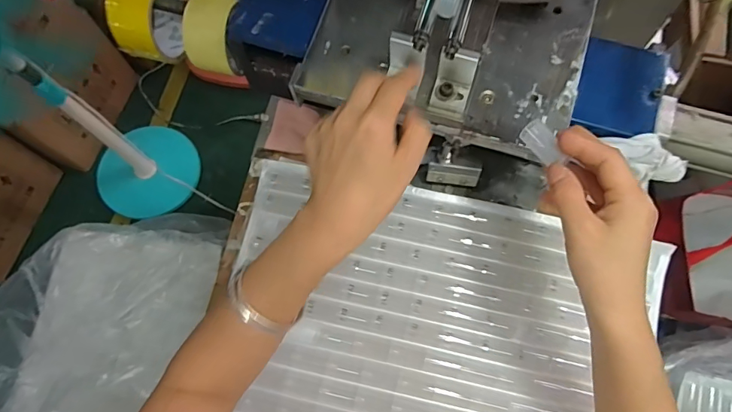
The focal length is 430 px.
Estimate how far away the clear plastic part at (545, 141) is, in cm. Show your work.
Opposite edges: (526, 125), (563, 163)
Real size ≈ 3.9 cm
Size in the image = sqrt((563 - 526)^2 + (163 - 125)^2) = 53 px
Distance = focal length * real size / size in the image = 430 * 3.9 / 53 = 31.6 cm
